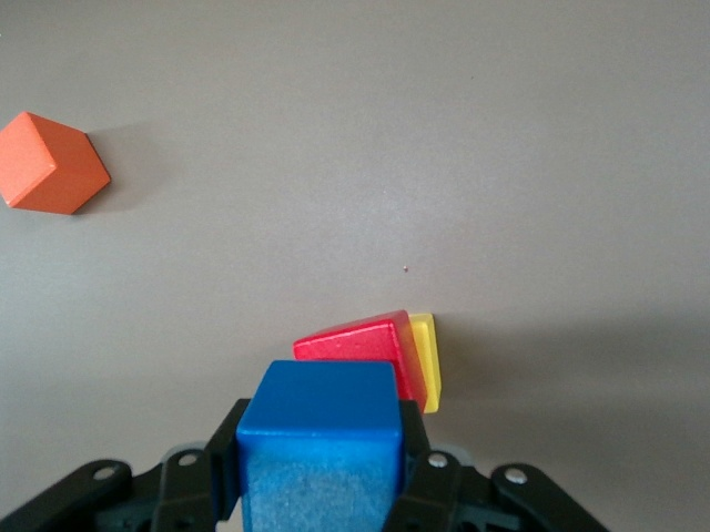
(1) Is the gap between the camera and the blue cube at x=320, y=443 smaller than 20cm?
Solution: Yes
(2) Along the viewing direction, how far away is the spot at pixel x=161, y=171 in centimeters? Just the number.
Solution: 33
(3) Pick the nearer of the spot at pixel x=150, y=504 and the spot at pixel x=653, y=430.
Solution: spot at pixel x=150, y=504
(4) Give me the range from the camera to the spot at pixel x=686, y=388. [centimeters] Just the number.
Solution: 24
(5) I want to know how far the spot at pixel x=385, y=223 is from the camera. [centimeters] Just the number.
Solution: 29
